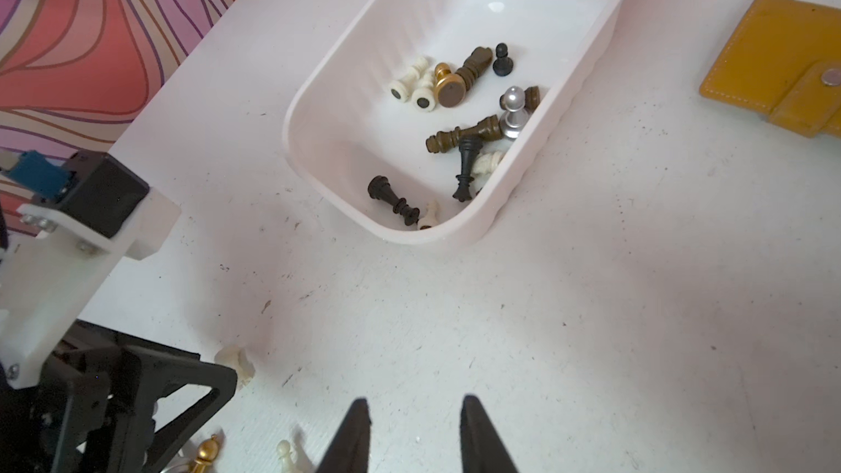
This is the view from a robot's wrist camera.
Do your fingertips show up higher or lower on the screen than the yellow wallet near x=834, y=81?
lower
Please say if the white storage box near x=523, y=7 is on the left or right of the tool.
right
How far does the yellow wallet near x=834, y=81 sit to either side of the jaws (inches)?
right 8.9
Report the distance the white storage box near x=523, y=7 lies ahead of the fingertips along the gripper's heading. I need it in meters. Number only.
0.295
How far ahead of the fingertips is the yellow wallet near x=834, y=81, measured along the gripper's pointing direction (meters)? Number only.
0.149
